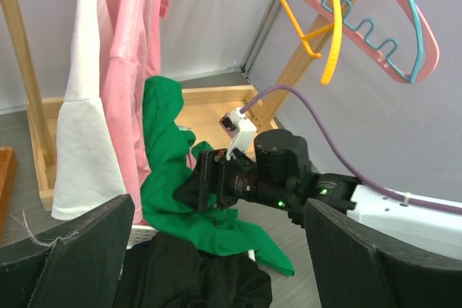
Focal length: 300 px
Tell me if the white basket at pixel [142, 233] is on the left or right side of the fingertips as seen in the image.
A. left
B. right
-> A
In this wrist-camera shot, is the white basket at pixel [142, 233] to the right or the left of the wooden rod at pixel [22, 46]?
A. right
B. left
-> A
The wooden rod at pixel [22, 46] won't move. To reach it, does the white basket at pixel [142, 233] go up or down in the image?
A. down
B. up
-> B
